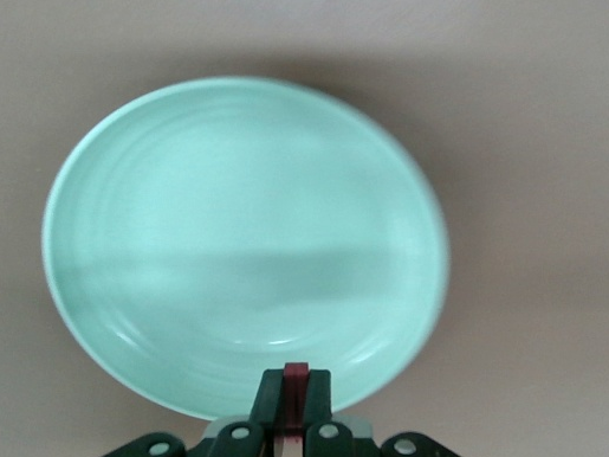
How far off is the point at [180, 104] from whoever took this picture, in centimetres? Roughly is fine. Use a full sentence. The point at [180, 104] is at a depth of 21 cm.
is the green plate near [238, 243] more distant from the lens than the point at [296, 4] yes
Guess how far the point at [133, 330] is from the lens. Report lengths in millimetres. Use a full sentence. In this image, the depth of the point at [133, 330] is roughly 260 mm.
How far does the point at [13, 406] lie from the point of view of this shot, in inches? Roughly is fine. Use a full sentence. From where the picture was taken, the point at [13, 406] is about 12 in away.
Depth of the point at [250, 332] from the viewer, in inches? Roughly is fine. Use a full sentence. The range from the camera to the point at [250, 332] is 11 in.
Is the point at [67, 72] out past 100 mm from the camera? yes
